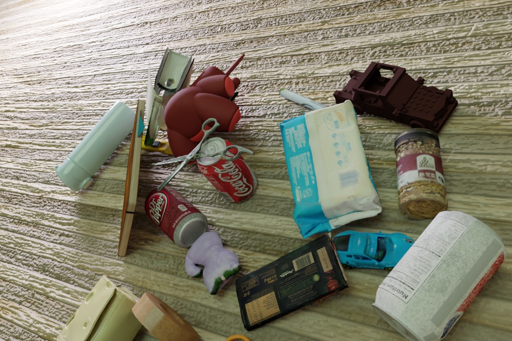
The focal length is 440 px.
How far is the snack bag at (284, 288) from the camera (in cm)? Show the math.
Opposite edges: (239, 304), (339, 259)
True span across the line of sight ≈ 14.2 cm
Span in pixels = √((339 - 239)² + (304 - 259)²) = 110 px
Distance = focal length · true span / span in pixels = 440 · 14.2 / 110 = 56.8 cm
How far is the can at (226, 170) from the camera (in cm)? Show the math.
Opposite edges: (203, 143), (251, 195)
True span across the line of sight ≈ 11.0 cm
Span in pixels = √((251 - 203)² + (195 - 143)²) = 71 px
Distance = focal length · true span / span in pixels = 440 · 11.0 / 71 = 68.2 cm
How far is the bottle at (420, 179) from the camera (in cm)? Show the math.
Opposite edges: (413, 128), (425, 219)
True span across the line of sight ≈ 11.6 cm
Span in pixels = √((425 - 413)² + (219 - 128)²) = 92 px
Distance = focal length · true span / span in pixels = 440 · 11.6 / 92 = 55.5 cm
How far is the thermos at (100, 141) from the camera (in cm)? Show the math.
Opposite edges: (132, 110), (65, 184)
True span across the line of sight ≈ 21.3 cm
Span in pixels = √((132 - 65)² + (184 - 110)²) = 100 px
Distance = focal length · true span / span in pixels = 440 · 21.3 / 100 = 93.7 cm
